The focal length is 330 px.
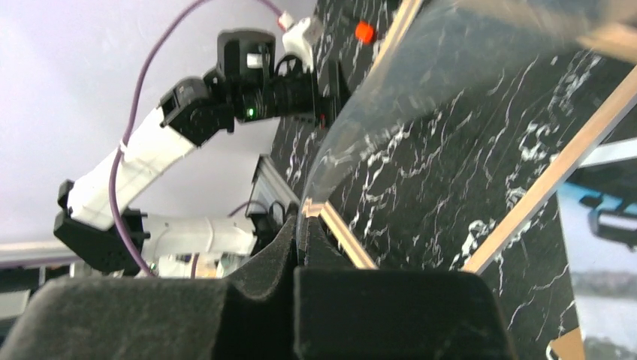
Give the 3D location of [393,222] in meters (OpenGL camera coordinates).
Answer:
(0.120, -0.063, -0.529)

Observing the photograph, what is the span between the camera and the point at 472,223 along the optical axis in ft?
1.38

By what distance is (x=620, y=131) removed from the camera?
0.30 meters

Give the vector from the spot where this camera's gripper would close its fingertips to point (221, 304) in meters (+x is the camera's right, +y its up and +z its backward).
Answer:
(-0.003, 0.004, 0.113)

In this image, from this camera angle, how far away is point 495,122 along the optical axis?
401 mm

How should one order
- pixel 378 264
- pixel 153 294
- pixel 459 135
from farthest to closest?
1. pixel 378 264
2. pixel 459 135
3. pixel 153 294

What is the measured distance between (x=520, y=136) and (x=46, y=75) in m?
0.79

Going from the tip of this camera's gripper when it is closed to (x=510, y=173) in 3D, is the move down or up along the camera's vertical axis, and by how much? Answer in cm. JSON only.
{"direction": "up", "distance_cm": 2.9}

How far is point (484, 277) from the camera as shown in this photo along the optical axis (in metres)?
0.41

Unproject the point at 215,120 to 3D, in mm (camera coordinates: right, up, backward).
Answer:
(-132, 80, -415)

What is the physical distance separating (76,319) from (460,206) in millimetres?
457

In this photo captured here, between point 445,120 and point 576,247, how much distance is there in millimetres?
219

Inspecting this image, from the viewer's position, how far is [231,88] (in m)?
0.41

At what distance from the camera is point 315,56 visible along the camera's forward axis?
0.73 meters

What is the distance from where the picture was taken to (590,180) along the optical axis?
1.047ft

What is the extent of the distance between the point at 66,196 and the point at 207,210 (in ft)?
1.65

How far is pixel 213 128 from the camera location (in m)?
0.42

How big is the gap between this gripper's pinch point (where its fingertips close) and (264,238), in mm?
499

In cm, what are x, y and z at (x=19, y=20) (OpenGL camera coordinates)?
(-50.5, 27.5, -54.6)

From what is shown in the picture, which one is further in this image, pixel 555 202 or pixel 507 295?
pixel 507 295

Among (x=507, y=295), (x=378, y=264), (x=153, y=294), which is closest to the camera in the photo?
(x=153, y=294)

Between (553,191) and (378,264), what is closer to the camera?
(553,191)

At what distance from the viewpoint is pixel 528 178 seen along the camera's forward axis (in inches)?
14.49

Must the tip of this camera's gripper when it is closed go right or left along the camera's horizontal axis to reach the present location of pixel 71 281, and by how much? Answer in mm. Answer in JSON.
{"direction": "left", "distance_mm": 18}

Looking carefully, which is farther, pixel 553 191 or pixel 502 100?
pixel 502 100

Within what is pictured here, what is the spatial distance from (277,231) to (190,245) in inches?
6.70

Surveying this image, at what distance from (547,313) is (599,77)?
248mm
